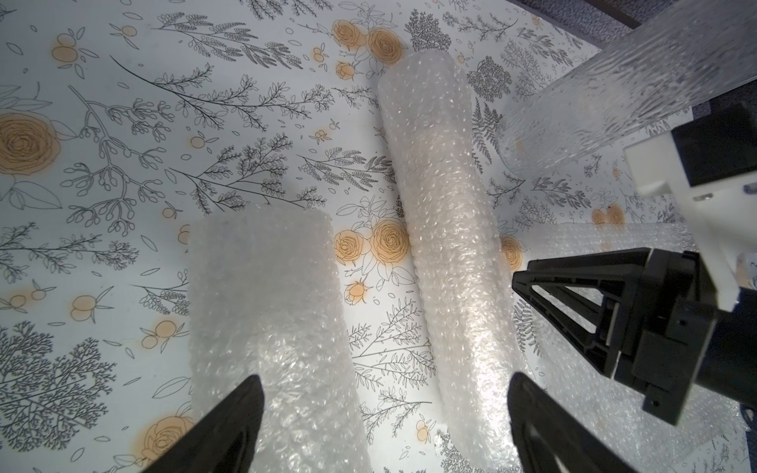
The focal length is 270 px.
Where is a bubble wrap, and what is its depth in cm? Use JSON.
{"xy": [424, 94], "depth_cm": 21.3}
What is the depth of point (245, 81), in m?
0.224
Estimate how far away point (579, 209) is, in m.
0.359
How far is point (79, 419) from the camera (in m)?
0.162
